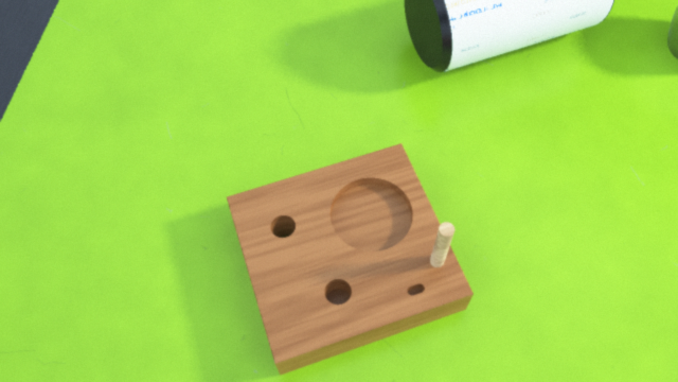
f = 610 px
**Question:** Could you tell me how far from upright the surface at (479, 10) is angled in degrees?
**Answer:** 46

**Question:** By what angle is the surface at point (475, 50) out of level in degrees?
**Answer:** 90

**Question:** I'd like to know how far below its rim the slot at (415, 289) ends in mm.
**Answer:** 6

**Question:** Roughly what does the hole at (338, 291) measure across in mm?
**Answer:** 14

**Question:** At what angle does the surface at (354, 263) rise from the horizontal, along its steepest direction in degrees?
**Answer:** 0

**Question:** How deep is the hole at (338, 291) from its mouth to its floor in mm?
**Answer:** 15

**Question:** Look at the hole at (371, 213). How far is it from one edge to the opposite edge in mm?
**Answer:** 45

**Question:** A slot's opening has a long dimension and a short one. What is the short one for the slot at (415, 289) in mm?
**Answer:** 5

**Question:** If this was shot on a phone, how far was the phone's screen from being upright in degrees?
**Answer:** 61

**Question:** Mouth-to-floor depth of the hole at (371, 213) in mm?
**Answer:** 7

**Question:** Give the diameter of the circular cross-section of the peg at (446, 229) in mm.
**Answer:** 7

